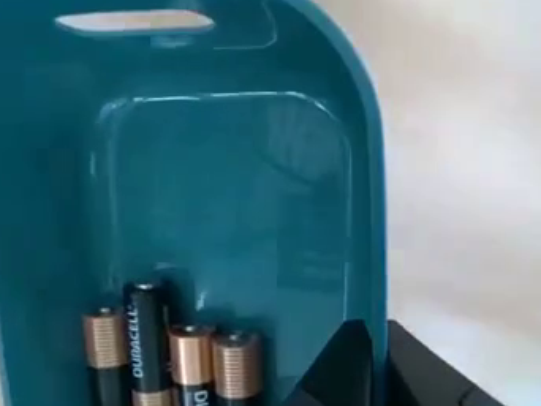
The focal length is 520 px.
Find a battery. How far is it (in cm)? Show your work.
Pixel: (100, 324)
Opposite edges: (90, 382), (131, 378)
Span in the image = sqrt((131 - 90)^2 + (382 - 378)^2) = 41 px
True span: about 1.3 cm
Distance = focal length * true span / span in the image = 520 * 1.3 / 41 = 16.5 cm
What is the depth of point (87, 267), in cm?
16.5
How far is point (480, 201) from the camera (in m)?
0.20
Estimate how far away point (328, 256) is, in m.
0.17
